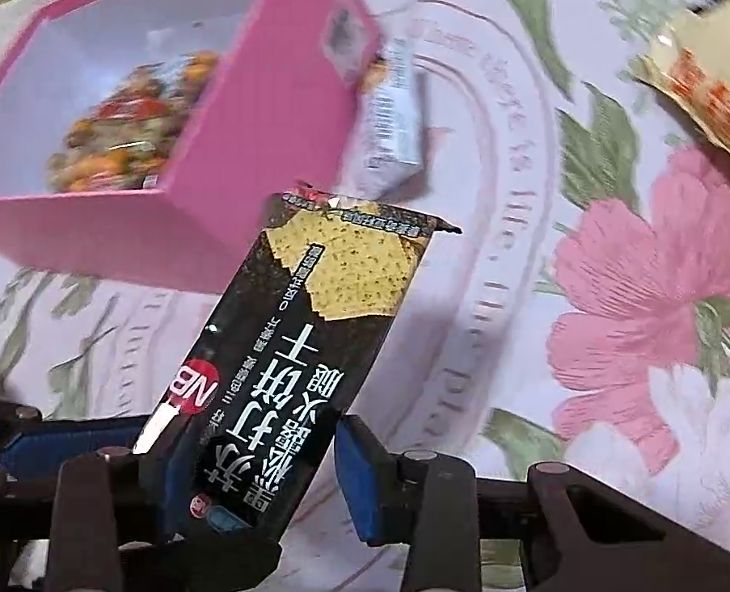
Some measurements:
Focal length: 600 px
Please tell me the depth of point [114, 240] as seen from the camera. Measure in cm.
30.6
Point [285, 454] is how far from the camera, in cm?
15.3
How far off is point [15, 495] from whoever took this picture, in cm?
7.6
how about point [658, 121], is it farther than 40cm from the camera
No.
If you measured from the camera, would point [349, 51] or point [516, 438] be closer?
point [516, 438]
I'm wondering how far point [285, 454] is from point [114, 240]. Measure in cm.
20.4
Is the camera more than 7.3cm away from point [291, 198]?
Yes.
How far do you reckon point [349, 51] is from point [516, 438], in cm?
24.3
